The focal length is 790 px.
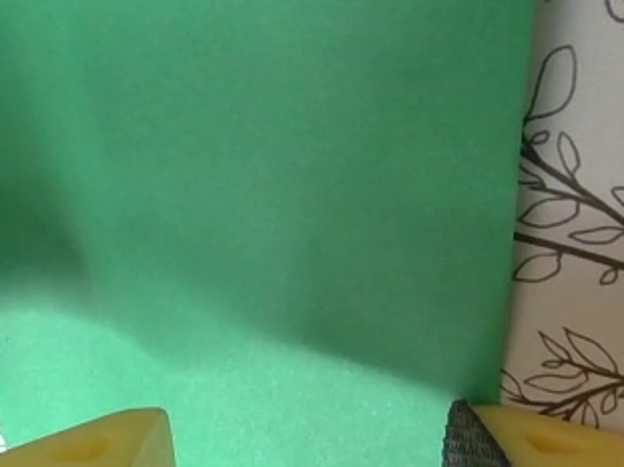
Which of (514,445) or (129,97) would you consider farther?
(129,97)

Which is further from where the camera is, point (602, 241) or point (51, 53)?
point (51, 53)

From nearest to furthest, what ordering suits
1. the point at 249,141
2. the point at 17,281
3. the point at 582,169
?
the point at 582,169 < the point at 249,141 < the point at 17,281

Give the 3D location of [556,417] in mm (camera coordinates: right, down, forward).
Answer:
(26, 20, 87)

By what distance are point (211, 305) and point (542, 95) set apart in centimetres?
5.7

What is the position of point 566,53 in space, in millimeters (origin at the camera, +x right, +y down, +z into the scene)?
(23, -16, 70)

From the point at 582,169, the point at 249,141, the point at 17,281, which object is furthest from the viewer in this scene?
the point at 17,281

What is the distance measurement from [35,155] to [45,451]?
2.14 inches

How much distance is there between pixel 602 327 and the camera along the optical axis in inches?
3.13

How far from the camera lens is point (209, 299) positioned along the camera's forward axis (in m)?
0.110

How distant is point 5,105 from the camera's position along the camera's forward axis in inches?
4.69

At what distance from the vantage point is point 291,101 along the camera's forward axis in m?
0.089

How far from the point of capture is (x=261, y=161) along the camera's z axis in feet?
0.310

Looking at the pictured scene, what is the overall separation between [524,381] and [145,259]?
0.055 metres

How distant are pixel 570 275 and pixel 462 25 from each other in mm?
27

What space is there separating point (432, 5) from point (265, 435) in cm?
6.8

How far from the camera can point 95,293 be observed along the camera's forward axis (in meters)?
0.125

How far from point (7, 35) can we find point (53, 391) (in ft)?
0.214

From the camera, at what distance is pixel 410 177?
84 mm

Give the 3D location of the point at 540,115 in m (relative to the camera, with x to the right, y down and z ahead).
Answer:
(0.022, -0.011, 0.074)

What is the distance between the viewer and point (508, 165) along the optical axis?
78mm

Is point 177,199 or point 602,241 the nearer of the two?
point 602,241

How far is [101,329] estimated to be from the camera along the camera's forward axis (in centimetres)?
12.8
